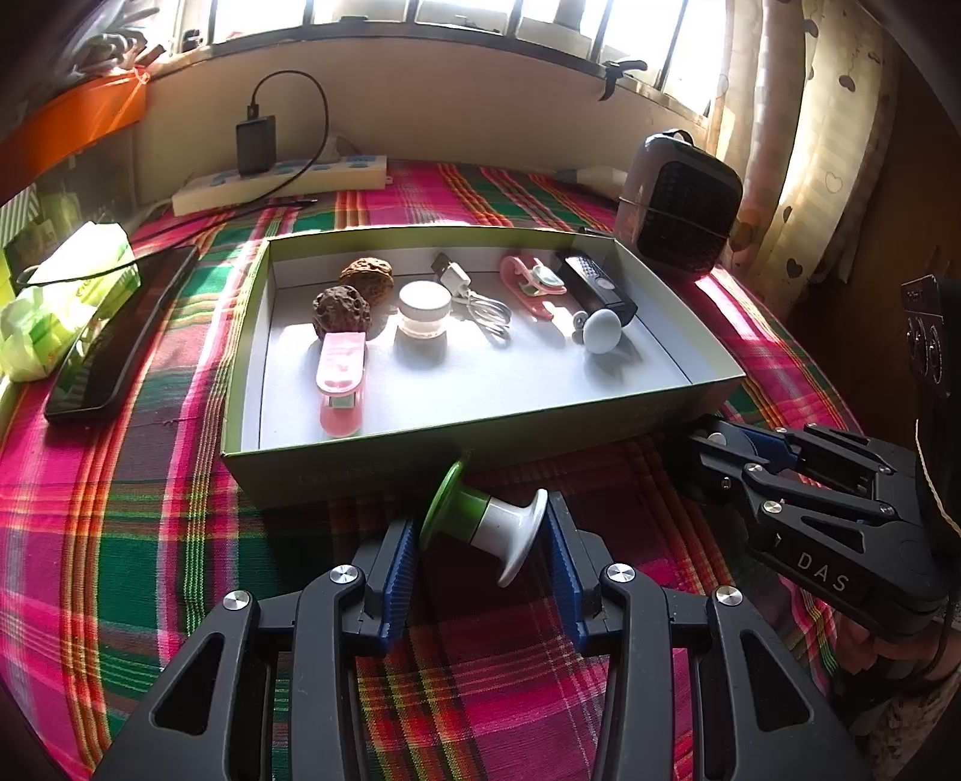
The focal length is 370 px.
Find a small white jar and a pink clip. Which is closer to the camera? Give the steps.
Small white jar: pixel (425, 302), depth ≈ 17.9 cm
Pink clip: pixel (342, 354), depth ≈ 13.9 cm
Depths: 13.9 < 17.9
Answer: pink clip
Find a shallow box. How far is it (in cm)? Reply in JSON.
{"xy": [528, 397], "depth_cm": 17.6}
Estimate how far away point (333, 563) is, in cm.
11.2
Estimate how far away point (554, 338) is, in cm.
21.0
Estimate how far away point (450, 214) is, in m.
0.308
